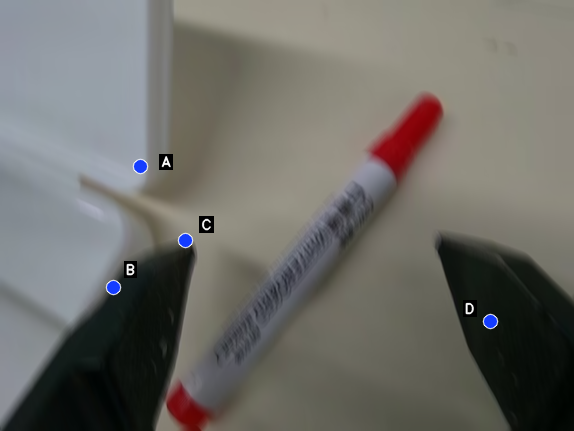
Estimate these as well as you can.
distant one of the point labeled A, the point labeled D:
The point labeled A
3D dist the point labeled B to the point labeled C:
6.5 cm
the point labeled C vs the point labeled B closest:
The point labeled B
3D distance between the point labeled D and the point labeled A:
11.6 cm
